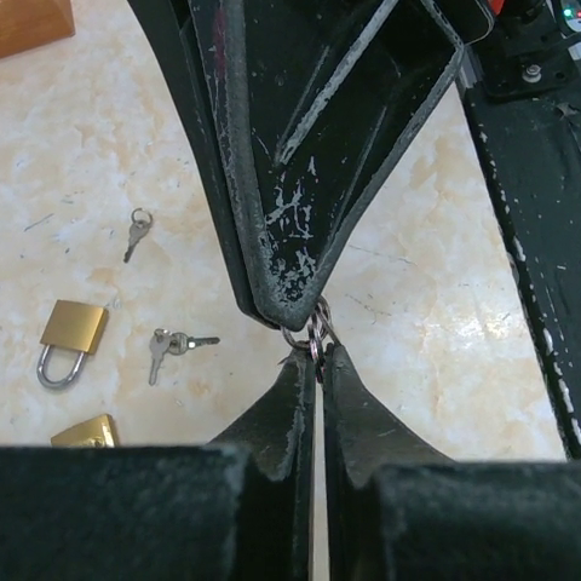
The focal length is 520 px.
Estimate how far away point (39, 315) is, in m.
0.360
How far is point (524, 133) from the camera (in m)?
0.376
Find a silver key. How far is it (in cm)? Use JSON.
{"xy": [143, 220], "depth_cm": 38.2}
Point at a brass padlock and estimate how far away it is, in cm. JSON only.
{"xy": [75, 327], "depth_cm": 34.0}
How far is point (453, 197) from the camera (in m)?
0.364
